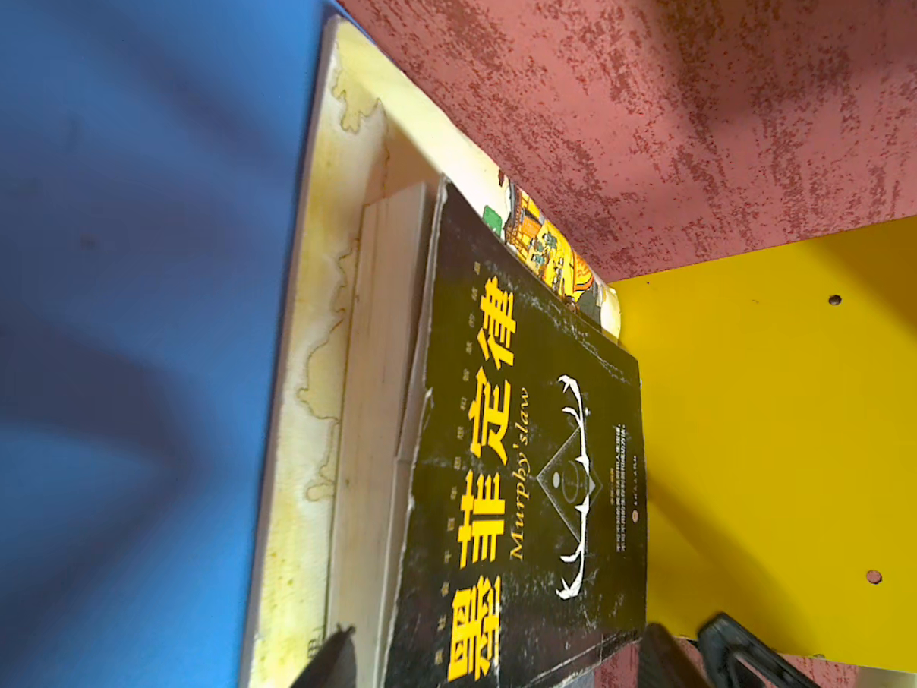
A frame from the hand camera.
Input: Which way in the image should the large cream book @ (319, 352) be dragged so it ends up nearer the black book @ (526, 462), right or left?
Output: Right.
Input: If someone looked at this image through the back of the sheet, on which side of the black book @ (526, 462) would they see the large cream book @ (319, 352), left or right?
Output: Right.
